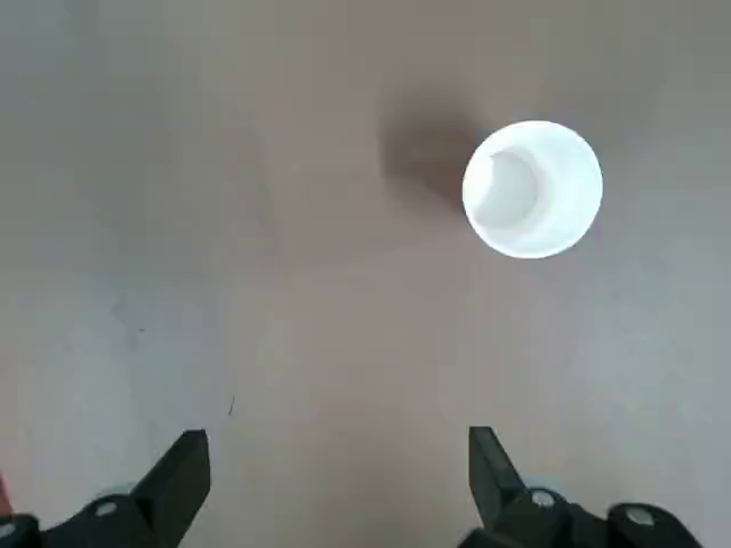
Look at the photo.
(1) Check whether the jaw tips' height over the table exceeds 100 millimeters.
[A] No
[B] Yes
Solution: B
